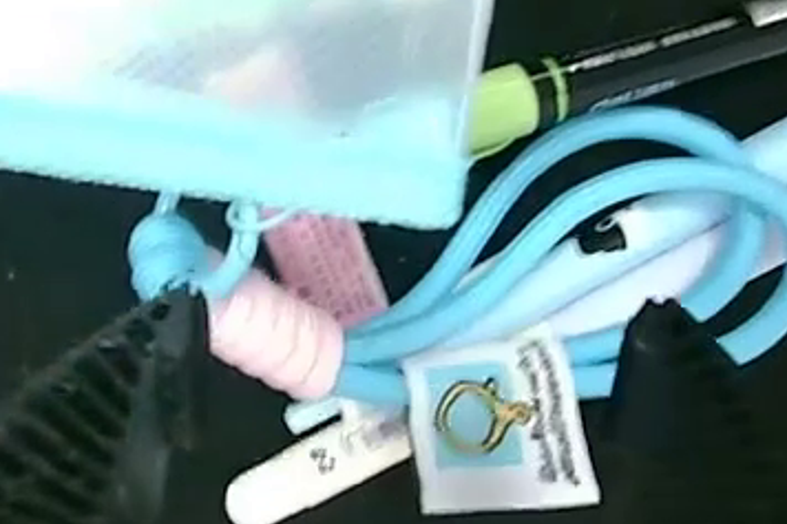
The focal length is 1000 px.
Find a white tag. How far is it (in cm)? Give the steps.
Pixel: (505, 394)
Edges: (415, 451), (578, 412)
Size in pixels = sqrt((578 - 415)^2 + (451 - 412)^2) = 168 px
True size: about 3.0 cm
Distance = focal length * true size / size in pixels = 1000 * 3.0 / 168 = 17.9 cm
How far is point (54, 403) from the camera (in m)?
0.11
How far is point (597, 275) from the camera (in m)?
0.19
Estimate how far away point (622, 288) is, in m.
0.19
